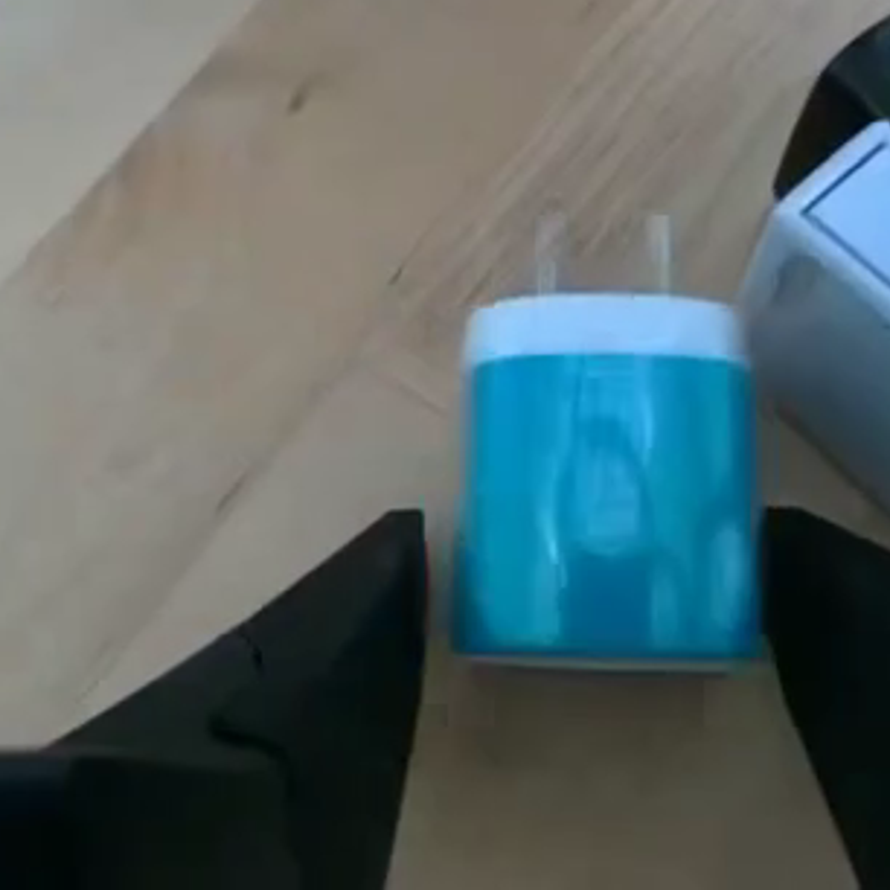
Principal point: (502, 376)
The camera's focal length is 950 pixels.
- In the camera's frame, with x right, y up, z forward, what is the (x, y, z) position of the blue plug charger in cm?
= (0.9, -1.1, 8.6)
